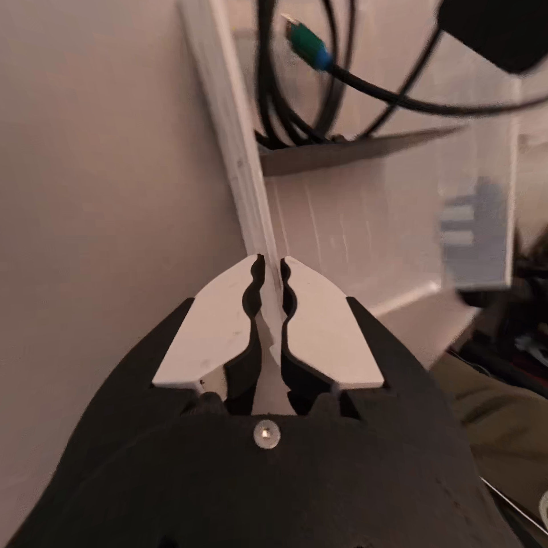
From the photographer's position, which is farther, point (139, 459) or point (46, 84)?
point (46, 84)

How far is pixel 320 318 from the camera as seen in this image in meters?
0.084

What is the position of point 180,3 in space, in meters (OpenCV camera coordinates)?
(-0.068, -0.197, 0.167)

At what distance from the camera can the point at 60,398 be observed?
0.588 ft

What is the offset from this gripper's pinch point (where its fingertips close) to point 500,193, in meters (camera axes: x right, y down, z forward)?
(0.252, -0.080, 0.112)

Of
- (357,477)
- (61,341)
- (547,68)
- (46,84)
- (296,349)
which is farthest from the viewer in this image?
(547,68)

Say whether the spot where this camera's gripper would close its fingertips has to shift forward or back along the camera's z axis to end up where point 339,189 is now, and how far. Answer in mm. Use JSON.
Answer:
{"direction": "forward", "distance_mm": 99}

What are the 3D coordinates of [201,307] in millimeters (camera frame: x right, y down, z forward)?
(-28, 13, 89)

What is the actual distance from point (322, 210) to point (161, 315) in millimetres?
183

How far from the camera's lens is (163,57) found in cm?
16.8

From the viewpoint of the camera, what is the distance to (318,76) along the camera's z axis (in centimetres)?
21.4

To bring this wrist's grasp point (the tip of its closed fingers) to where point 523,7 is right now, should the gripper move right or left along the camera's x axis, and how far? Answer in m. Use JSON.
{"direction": "right", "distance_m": 0.101}

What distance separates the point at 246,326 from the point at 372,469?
0.050m

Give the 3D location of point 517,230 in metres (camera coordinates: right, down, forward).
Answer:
(0.381, -0.068, 0.360)

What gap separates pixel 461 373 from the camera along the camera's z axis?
413 millimetres

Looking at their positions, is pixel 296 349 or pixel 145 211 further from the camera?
pixel 145 211

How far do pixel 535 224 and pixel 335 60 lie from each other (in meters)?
0.454

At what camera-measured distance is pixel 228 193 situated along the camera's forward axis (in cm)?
20.1

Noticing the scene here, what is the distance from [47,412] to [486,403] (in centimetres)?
53.9

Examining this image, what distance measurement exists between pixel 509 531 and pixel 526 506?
0.405 meters

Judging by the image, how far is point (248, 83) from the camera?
7.52 inches

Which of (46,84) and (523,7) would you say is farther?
(46,84)

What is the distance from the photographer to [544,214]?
1.306 ft

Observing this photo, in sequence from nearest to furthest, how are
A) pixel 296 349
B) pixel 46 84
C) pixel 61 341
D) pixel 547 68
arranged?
pixel 296 349, pixel 46 84, pixel 61 341, pixel 547 68

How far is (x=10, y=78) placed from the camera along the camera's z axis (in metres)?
0.142

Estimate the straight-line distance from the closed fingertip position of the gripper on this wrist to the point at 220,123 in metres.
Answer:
0.120

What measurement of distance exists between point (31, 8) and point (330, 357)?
0.259 m
